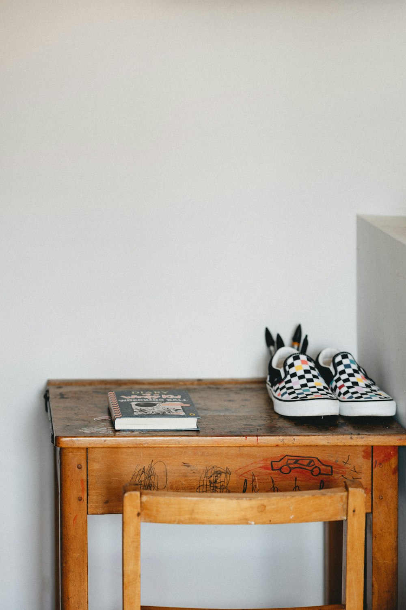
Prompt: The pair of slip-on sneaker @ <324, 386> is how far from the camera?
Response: 1629 millimeters

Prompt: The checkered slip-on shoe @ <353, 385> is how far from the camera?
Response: 1630 millimeters

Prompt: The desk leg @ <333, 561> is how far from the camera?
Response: 1849 millimeters

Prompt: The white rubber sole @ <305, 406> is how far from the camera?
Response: 1578 millimeters

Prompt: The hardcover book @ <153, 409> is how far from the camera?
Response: 1573 millimeters

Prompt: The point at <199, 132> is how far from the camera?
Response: 1787 millimeters

